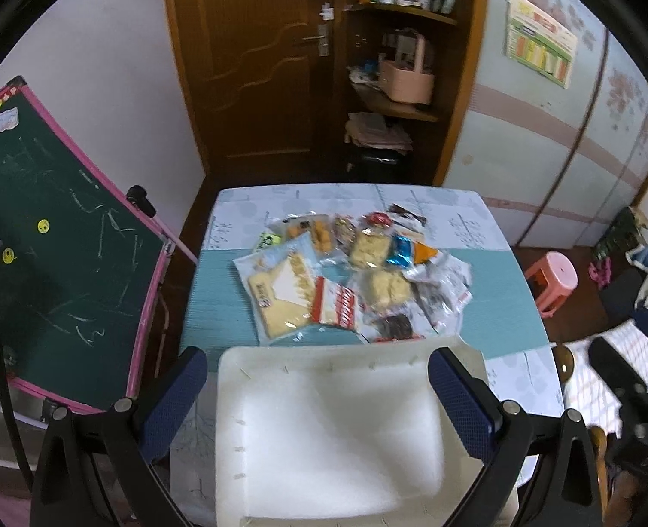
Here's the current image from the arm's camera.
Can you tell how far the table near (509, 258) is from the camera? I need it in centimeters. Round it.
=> I'd say 47cm.
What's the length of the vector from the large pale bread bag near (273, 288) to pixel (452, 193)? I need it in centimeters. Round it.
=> About 49cm apart.
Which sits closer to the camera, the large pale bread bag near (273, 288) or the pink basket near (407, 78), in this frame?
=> The nearer one is the large pale bread bag.
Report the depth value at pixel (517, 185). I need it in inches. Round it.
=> About 39in.
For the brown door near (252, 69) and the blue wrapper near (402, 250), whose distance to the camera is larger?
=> The brown door is further.
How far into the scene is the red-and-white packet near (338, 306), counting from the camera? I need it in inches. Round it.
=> 14in.
